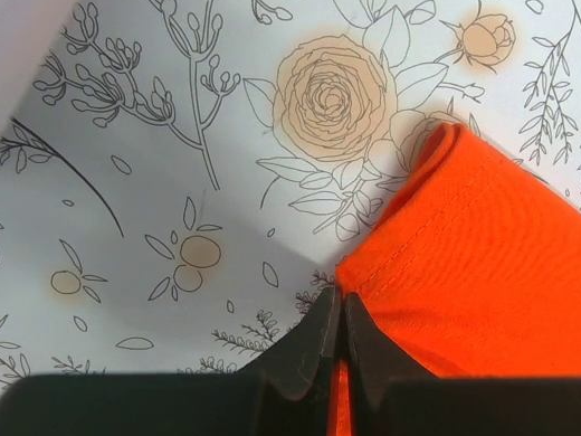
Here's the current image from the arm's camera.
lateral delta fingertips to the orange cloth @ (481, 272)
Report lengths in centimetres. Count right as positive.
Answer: 5.1
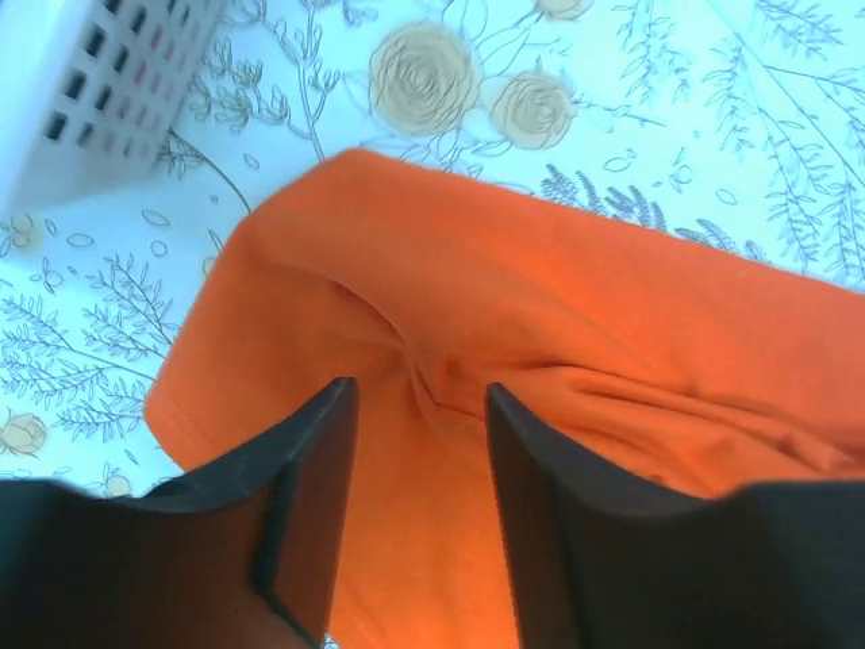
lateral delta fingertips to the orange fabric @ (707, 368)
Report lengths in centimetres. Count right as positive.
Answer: 10.0
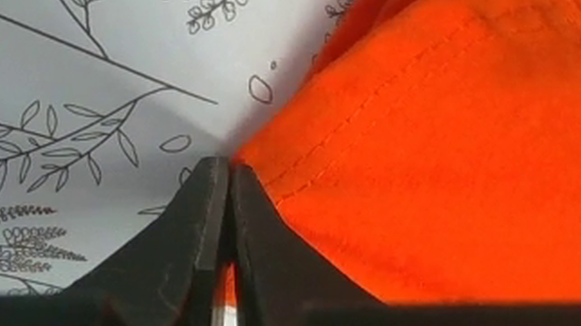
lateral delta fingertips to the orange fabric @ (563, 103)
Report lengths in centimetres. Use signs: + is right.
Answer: 7.6
